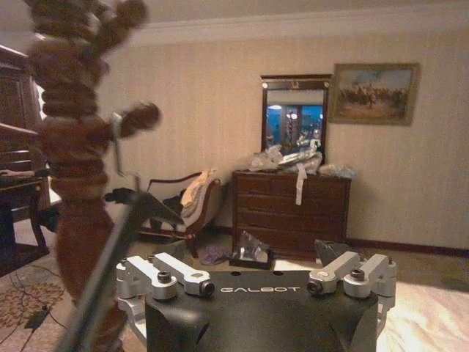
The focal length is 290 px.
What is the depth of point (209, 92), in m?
3.46
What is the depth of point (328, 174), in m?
2.87
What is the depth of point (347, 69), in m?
3.05
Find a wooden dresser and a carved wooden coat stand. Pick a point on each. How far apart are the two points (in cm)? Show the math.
Wooden dresser: pixel (266, 212), depth ≈ 303.2 cm
Carved wooden coat stand: pixel (74, 137), depth ≈ 36.0 cm
Gap across the image ≈ 65.5 cm
Depth gap = 303.2 - 36.0 = 267.2 cm
Distance = sqrt(gap across the image^2 + depth gap^2) = sqrt(65.5^2 + 267.2^2) = 275.1 cm
